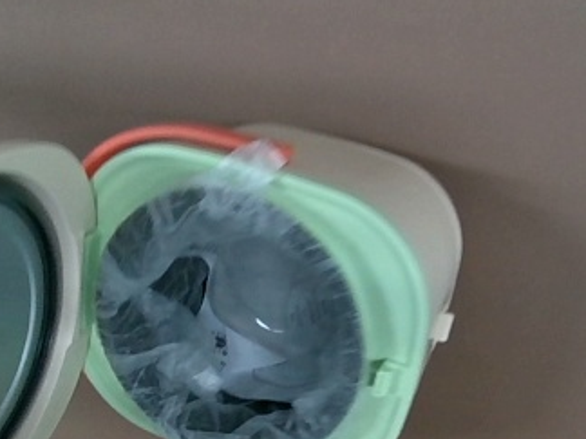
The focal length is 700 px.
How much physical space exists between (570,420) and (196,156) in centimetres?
31.4

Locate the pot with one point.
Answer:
[230, 327]

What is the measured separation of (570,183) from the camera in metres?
0.42

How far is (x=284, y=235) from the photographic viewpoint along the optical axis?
0.31 metres

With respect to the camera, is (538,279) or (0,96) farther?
(0,96)

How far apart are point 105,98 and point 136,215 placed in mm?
237

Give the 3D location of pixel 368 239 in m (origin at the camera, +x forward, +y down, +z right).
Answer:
(0.299, 0.009, 0.033)

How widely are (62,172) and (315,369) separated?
0.14 meters

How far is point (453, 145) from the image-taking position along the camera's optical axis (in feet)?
1.47

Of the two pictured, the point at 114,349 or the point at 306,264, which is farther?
the point at 114,349

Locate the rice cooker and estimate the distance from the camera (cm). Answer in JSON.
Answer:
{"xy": [393, 410], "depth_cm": 31.4}

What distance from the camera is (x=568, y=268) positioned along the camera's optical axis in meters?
0.43

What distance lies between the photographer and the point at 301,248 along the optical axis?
305 mm

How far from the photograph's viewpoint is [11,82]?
572 mm

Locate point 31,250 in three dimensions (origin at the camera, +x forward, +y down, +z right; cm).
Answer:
(33.2, 1.5, -11.9)

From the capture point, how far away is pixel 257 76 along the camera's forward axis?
49.0 cm

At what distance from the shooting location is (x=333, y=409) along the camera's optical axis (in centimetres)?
31.4

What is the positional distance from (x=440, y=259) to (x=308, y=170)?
0.306 feet

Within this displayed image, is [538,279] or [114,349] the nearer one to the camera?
[114,349]
